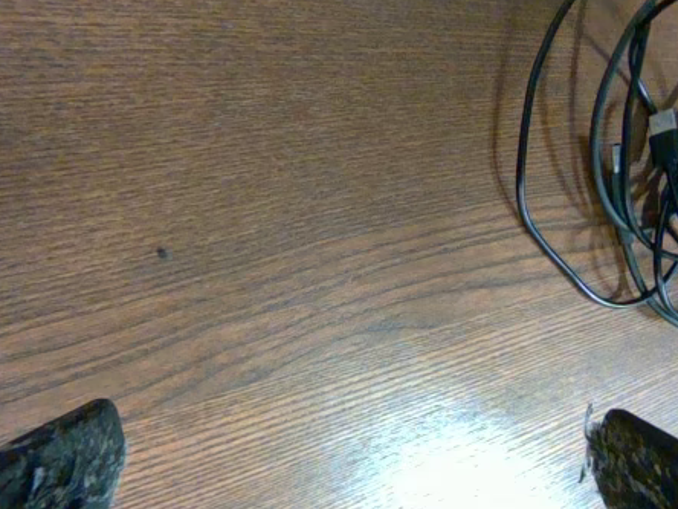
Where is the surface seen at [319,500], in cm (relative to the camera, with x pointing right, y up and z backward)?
(-0.7, -8.7, -17.5)

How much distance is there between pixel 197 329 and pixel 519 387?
0.461 ft

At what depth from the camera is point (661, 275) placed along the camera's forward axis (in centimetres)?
24.6

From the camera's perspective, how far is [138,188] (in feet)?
0.497

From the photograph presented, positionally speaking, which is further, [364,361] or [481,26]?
[481,26]

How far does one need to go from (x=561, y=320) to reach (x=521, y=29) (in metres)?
0.133

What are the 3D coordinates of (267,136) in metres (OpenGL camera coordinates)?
(-0.023, 0.039, -0.168)

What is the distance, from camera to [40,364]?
14.1 cm

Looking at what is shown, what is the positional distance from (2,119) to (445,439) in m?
0.183

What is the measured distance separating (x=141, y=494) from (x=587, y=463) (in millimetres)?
199

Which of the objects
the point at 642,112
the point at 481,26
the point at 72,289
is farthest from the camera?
the point at 642,112

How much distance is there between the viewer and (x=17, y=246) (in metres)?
0.139

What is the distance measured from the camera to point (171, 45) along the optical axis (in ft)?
0.509

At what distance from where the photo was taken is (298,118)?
17.2cm

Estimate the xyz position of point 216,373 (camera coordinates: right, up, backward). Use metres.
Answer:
(-0.039, -0.038, -0.161)

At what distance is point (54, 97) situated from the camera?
0.143 m

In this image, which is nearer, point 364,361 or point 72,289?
point 72,289

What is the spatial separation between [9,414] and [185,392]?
4.5 cm

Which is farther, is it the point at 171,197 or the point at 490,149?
the point at 490,149

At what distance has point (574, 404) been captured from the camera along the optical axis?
0.228 meters

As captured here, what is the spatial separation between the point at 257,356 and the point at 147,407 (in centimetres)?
3.6

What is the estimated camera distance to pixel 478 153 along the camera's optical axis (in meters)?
0.205

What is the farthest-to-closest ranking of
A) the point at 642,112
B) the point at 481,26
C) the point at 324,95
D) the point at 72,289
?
the point at 642,112 → the point at 481,26 → the point at 324,95 → the point at 72,289
